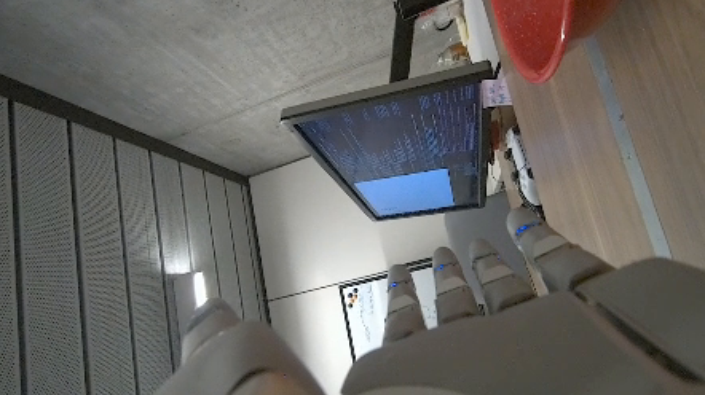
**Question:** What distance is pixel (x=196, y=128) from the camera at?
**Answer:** 1.97 m

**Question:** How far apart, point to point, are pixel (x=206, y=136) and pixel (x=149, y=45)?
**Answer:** 0.70 m

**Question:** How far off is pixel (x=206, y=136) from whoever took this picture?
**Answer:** 2.07 m

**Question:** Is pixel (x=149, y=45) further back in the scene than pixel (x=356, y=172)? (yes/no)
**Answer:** yes

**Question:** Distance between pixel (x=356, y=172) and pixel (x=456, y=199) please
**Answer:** 0.36 m

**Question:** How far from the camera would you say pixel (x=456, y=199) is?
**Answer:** 1.06 m

